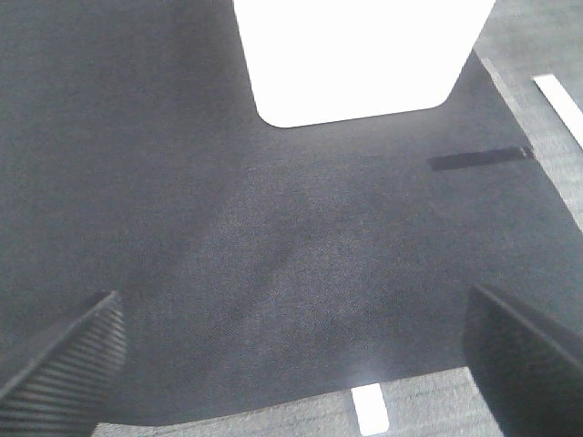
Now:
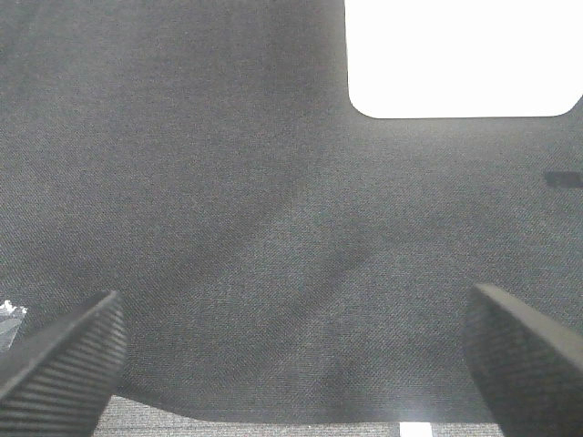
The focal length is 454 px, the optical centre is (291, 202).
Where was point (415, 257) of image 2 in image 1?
[330, 249]
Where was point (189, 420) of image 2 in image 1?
[153, 428]
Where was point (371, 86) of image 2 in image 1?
[273, 101]
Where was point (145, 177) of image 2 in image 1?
[72, 213]
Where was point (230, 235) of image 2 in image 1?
[163, 255]
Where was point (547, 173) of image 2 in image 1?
[431, 159]
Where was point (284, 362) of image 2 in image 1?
[228, 361]
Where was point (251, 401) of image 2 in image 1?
[203, 401]
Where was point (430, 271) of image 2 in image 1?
[343, 260]
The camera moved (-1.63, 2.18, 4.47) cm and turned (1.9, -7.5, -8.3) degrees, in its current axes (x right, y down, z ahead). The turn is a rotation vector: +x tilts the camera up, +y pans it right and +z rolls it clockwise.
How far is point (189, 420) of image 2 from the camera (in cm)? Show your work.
Match in image 1: (153, 428)
Lens distortion: small
Corrected for the turn = (153, 428) rotated by (-1.9, 7.5, 8.3) degrees = (183, 421)
Disparity in x = 183 − 189 = -6 px, too small to triangulate
Estimated depth ≈ 30.5 cm
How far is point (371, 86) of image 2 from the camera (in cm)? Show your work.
Match in image 1: (273, 101)
Lens distortion: small
Corrected for the turn = (273, 101) rotated by (-1.9, 7.5, 8.3) degrees = (346, 119)
Disparity in y = 119 − 86 = 33 px
Pixels from centre = 119 − 202 = -83 px
Depth = (focal length × move down − pixels from centre × move ahead) ÷ disparity = (454 × 2.18 − (-83) × 4.47) ÷ 33 = (989.72 − (-371.01)) ÷ 33 = 1360.73 ÷ 33 = 41.2 cm
